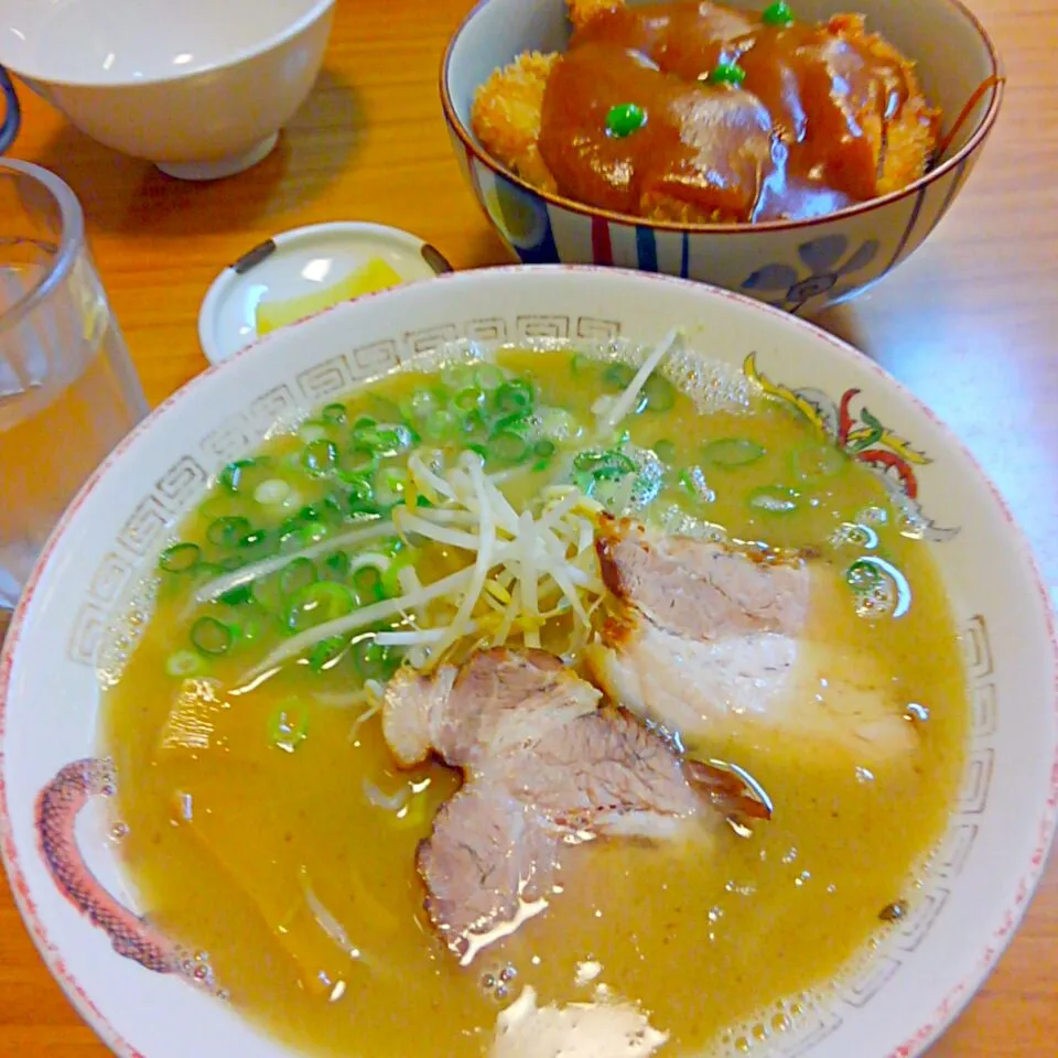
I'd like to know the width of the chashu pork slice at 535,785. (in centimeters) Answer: about 7 cm
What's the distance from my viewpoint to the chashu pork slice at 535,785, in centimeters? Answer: about 30 cm
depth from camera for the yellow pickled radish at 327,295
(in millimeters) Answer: about 411 mm
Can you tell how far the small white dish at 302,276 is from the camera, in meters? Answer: about 0.42 m
